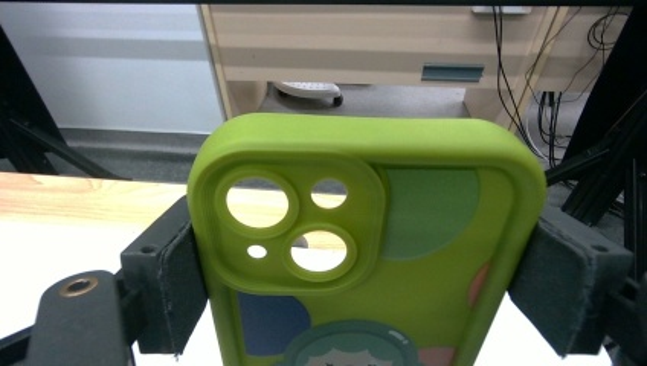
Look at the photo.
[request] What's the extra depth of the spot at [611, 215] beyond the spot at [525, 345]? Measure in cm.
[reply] 94.7 cm
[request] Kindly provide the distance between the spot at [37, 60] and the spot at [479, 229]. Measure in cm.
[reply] 186.8 cm
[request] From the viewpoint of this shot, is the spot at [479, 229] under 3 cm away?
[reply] no
